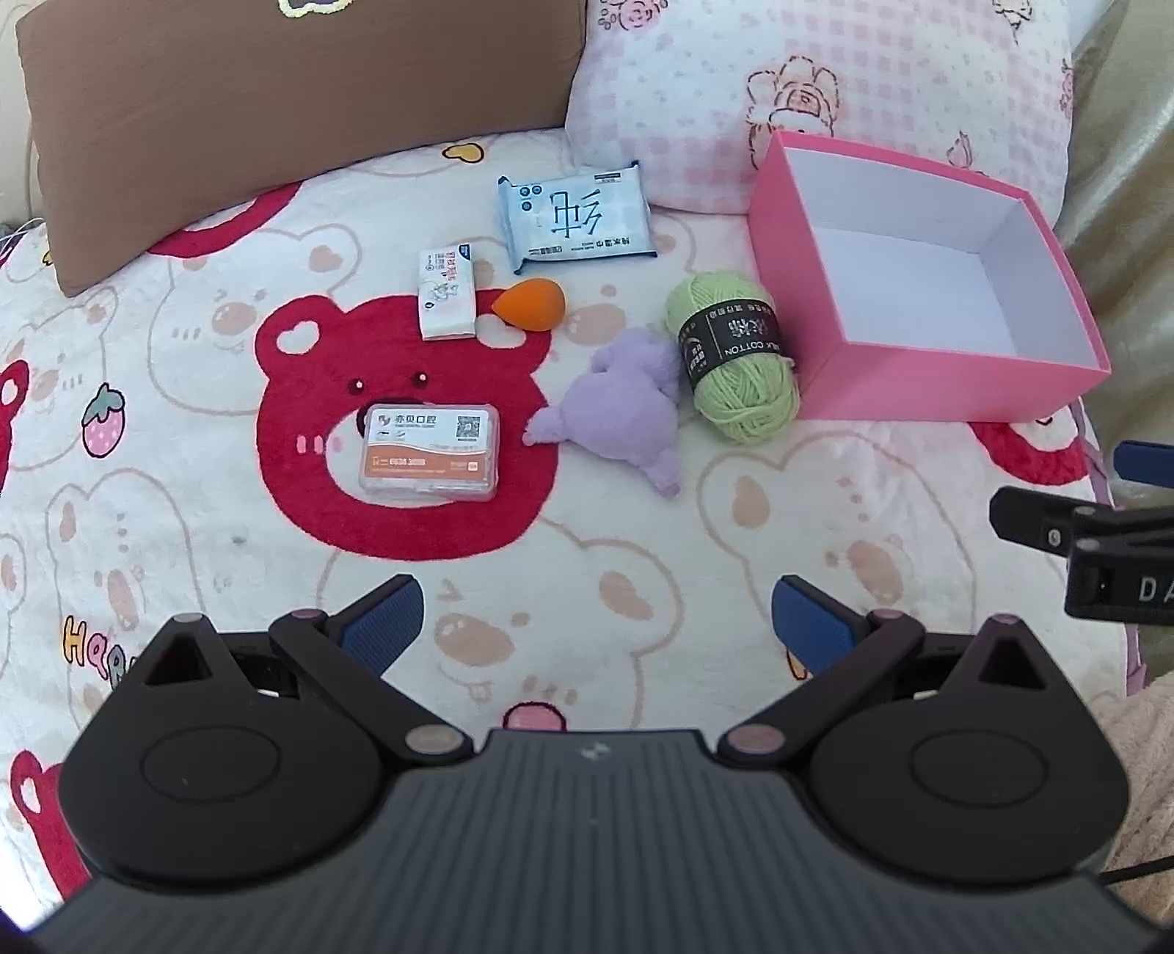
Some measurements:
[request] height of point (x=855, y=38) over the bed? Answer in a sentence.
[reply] Its height is 16.8 cm.
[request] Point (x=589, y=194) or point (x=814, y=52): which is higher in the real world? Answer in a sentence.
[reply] It's point (x=814, y=52).
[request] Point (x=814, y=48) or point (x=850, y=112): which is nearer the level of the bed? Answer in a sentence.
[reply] It's point (x=850, y=112).
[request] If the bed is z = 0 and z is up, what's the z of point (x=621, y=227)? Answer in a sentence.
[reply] Its height is 2.2 cm.
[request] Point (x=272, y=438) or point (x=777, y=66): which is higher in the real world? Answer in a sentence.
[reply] It's point (x=777, y=66).
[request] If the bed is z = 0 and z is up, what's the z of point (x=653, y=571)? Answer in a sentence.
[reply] Its height is 0.0 cm.
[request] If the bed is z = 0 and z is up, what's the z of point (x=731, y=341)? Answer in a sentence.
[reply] It's 6.4 cm up.
